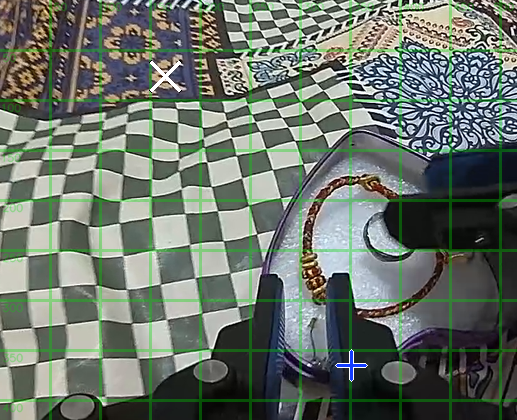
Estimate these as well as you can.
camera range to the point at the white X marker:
29 centimeters
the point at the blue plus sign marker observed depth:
8 centimeters
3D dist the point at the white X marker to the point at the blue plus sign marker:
25 centimeters
